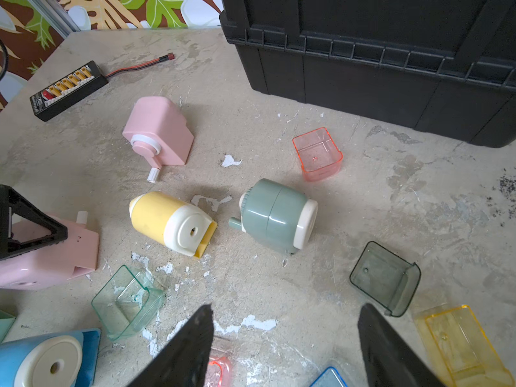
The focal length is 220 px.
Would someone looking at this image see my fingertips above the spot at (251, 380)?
Yes.
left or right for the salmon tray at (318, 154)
Right.
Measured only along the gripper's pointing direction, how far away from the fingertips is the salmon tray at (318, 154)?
Around 25.1 centimetres.
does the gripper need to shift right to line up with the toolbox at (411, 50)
Yes.
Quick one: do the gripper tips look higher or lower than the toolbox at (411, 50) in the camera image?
Lower.
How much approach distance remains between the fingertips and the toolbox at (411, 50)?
Around 20.3 centimetres.
